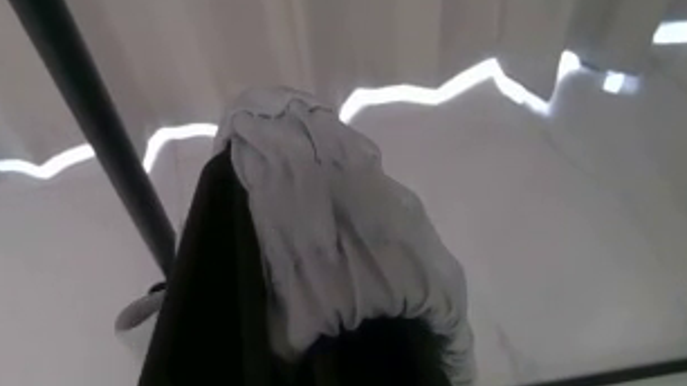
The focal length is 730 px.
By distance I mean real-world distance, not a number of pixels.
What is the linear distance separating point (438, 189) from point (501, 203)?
0.113 metres

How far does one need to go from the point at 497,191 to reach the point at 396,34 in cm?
34.5

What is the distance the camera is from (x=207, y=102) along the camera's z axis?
1.428 metres

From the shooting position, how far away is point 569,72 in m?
1.542

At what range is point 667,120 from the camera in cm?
148.6

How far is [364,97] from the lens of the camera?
1.519m

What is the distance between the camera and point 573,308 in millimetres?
1308

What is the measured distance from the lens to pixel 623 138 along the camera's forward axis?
1472mm

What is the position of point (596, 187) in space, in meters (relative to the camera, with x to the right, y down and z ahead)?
(0.444, -0.011, 1.422)

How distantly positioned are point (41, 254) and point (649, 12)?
1218mm

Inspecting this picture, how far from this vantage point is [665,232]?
1.373 m

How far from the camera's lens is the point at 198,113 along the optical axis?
146.7 centimetres

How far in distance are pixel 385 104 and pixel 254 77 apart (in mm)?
303

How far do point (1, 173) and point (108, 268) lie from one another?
0.359m

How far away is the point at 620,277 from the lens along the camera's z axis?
1332 millimetres

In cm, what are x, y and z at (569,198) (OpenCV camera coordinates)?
(39.6, 1.0, 141.4)

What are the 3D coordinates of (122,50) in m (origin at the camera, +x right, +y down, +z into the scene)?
(-0.394, -0.257, 1.260)

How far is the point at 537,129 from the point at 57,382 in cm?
102.7
